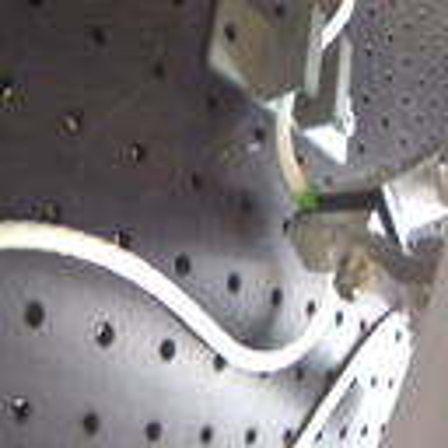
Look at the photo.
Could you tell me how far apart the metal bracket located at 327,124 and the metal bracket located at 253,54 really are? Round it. 4 cm
